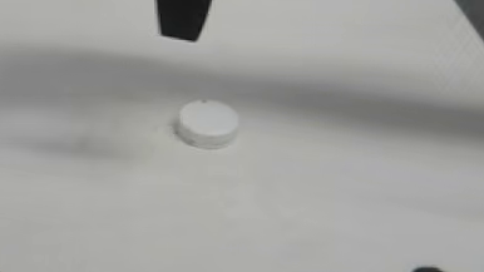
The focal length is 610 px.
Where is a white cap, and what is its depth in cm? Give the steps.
Position in the image: (207, 123)
Edges: (177, 119), (237, 129)
Size in pixels = √((237 − 177)² + (129 − 119)²) = 61 px
True size ≈ 4.1 cm
Distance = focal length × true size / size in pixels = 610 × 4.1 / 61 = 41.0 cm
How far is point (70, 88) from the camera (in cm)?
44.6
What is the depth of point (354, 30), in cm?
56.4
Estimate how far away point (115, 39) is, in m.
0.512
